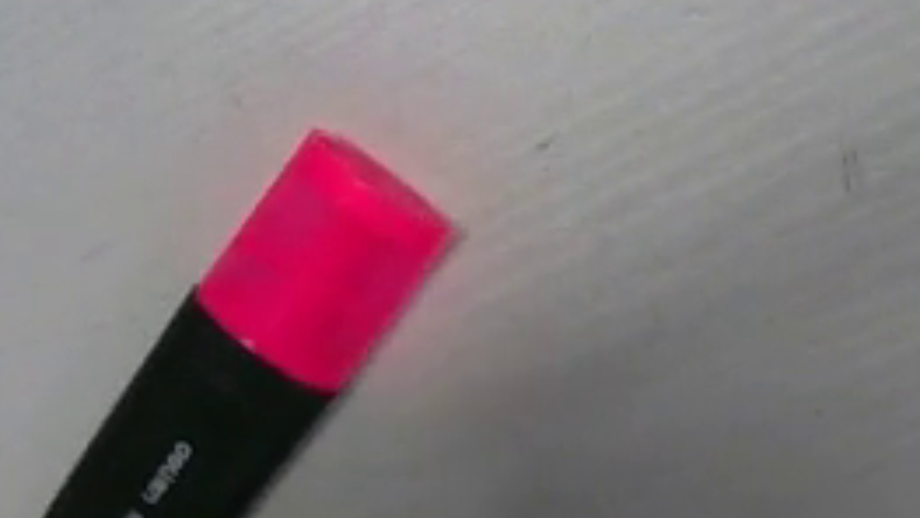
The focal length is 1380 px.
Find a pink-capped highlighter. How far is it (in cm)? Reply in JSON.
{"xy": [341, 243], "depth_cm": 20.7}
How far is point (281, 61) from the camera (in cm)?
21.2
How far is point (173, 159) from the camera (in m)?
0.217
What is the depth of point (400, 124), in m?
0.215
